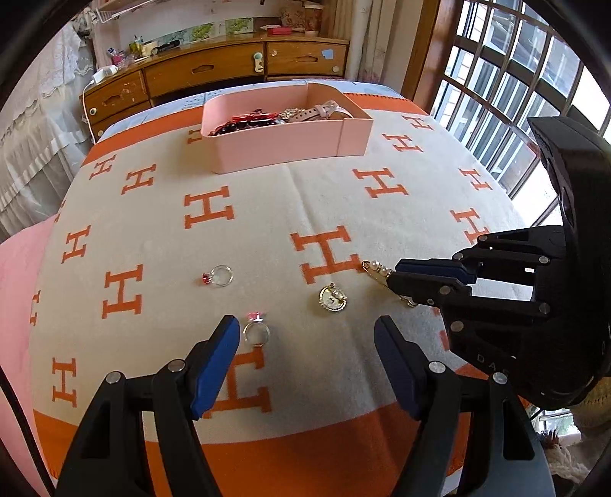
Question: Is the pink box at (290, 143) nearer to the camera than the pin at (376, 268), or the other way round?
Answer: That's the pin.

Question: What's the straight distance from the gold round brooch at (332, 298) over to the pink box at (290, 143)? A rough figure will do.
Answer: The distance is about 0.16 m.

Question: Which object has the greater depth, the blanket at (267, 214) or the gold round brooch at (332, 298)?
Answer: That's the blanket.

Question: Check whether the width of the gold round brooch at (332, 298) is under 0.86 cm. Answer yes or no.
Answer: no

